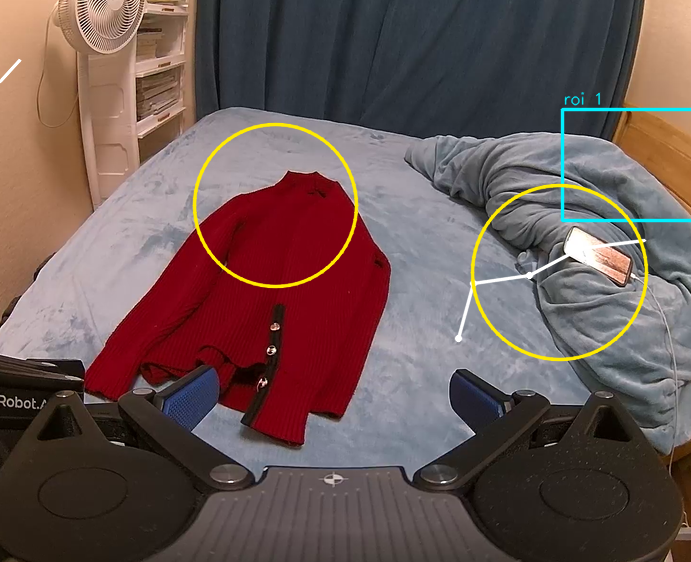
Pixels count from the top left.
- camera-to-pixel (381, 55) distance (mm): 1279
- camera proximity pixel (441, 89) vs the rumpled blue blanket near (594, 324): rumpled blue blanket near (594, 324)
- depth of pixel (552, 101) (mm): 1300
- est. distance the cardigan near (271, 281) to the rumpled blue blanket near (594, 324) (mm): 575
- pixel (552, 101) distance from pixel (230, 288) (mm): 1612
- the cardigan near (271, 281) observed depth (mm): 562
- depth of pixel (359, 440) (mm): 399
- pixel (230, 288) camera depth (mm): 534
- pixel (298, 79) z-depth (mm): 1338
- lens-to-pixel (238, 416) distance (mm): 398
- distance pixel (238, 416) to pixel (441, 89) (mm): 1461
